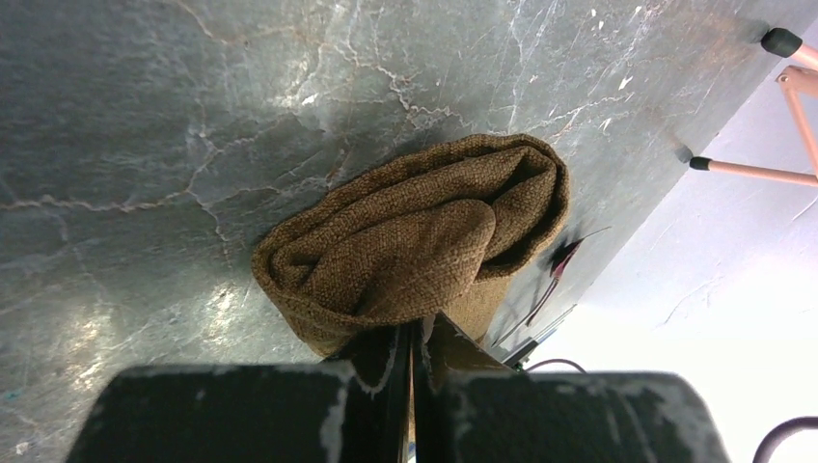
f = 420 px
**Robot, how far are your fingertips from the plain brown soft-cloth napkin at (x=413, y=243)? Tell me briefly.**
The plain brown soft-cloth napkin at (x=413, y=243) sits 5.1 centimeters from the gripper's fingertips.

